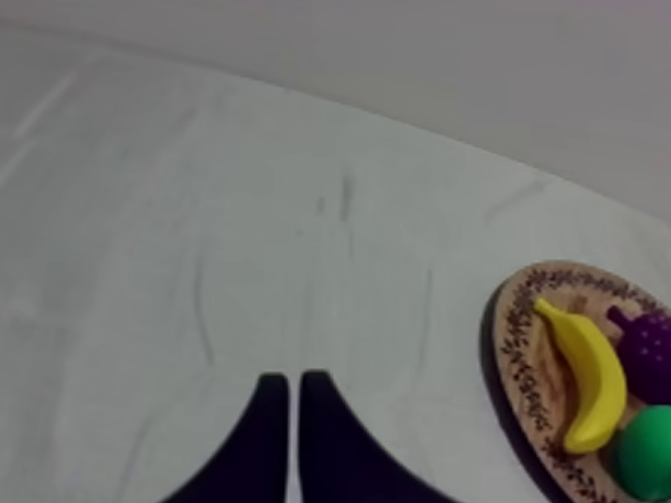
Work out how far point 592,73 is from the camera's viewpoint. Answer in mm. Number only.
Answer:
642
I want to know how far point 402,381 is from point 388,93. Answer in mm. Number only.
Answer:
398
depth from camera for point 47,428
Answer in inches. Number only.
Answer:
11
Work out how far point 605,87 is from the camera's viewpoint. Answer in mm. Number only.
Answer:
651
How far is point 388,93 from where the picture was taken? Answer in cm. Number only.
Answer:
67
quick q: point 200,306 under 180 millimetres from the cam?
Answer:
nope
